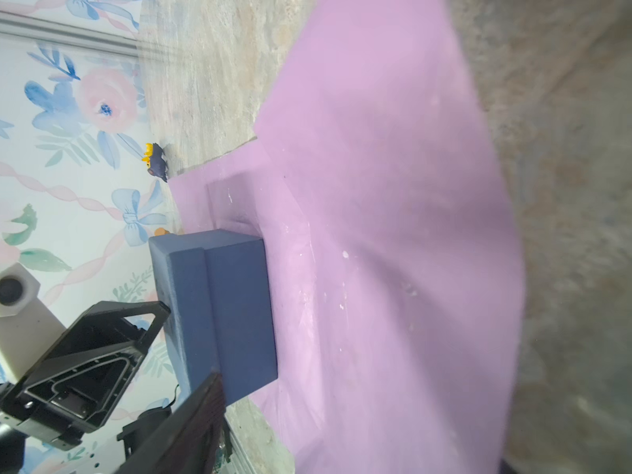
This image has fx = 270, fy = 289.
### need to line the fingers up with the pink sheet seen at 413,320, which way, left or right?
Right.

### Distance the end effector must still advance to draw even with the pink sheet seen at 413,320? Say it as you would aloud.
Twenty-nine millimetres.

